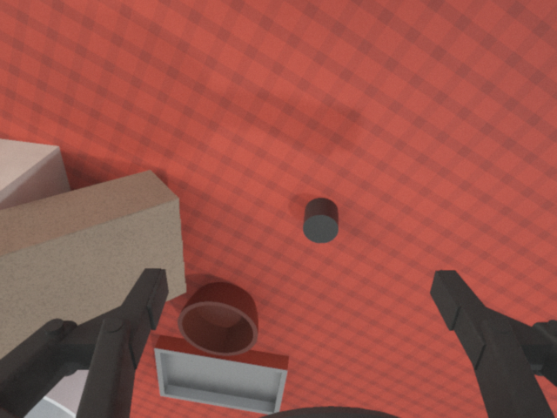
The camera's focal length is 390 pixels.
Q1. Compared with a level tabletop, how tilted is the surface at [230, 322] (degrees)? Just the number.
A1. 1

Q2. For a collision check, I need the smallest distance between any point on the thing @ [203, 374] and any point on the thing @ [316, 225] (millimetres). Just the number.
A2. 122

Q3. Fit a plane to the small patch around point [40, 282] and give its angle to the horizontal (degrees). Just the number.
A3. 46

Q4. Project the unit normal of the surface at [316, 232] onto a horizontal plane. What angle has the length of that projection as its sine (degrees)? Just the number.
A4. 0

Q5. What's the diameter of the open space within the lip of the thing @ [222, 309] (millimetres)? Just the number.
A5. 45

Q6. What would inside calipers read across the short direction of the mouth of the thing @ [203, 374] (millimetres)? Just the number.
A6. 55

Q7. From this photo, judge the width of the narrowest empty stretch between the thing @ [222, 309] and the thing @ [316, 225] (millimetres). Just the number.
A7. 66

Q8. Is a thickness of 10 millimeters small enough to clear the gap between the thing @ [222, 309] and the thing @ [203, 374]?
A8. yes

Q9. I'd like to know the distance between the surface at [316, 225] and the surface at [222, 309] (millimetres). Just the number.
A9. 103

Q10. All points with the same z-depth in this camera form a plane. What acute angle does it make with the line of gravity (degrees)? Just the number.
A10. 55

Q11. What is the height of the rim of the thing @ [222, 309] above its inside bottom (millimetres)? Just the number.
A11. 18

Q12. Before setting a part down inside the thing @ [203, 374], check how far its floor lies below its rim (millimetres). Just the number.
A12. 8

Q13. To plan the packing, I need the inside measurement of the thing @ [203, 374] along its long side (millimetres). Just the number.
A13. 89

